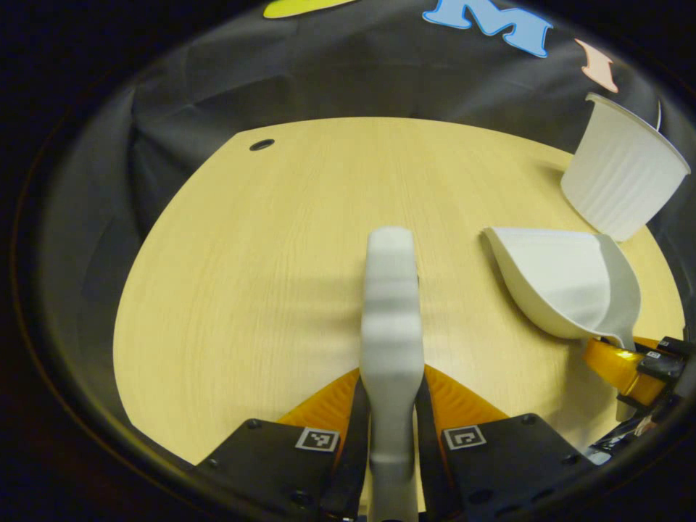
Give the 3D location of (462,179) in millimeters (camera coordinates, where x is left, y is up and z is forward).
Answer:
(-167, 143, 300)

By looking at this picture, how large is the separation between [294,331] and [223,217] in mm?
217

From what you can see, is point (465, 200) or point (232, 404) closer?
point (232, 404)

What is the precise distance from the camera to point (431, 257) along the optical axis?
0.738 feet

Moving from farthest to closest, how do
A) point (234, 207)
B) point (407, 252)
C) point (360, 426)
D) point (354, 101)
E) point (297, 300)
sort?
point (354, 101), point (234, 207), point (297, 300), point (407, 252), point (360, 426)

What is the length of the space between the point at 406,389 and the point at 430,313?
0.336ft

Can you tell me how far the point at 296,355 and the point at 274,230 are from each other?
0.536 ft

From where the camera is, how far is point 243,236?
26.8 cm

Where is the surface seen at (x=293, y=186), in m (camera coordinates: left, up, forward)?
(0.081, 0.120, 0.314)

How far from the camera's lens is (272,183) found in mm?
326

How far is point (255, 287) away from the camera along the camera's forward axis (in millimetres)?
224

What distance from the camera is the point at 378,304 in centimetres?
12.9

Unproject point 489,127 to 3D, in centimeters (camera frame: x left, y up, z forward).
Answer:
(-35.7, 42.0, 43.8)

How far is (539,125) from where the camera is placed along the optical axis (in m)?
0.372

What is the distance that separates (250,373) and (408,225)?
23.7cm

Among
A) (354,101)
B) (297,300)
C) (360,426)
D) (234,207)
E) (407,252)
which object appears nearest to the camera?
(360,426)

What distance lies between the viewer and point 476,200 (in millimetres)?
270

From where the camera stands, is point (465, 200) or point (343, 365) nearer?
point (343, 365)

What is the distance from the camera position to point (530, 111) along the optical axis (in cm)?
34.8

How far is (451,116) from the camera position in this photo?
44.2 cm

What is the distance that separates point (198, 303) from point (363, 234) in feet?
0.688

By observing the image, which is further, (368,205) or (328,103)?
(328,103)

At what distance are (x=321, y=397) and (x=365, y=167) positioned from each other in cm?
33.6
